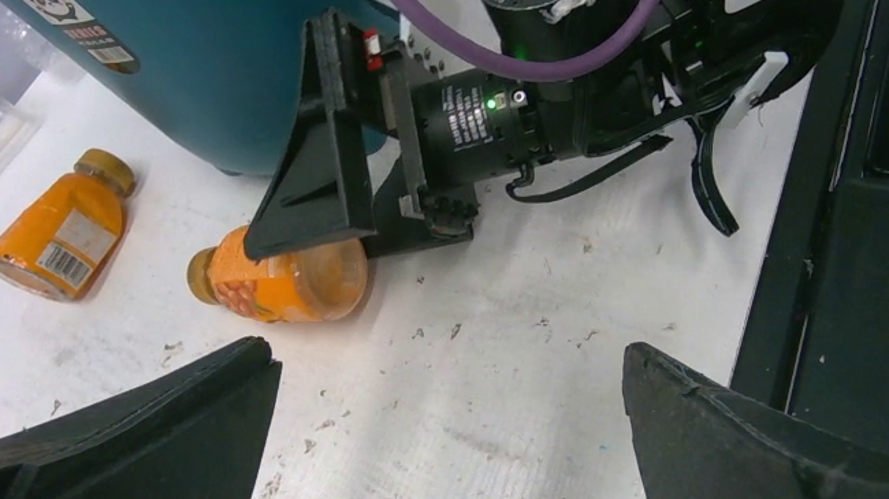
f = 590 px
distance, fingertips to the teal bin near [177, 21]:
24.9 centimetres
the bottle near [301, 285] L/R of the fingertips:
Left
the bottle near [301, 285] forward separation from the jaw tips along the gripper's pointing direction:
12.8 centimetres
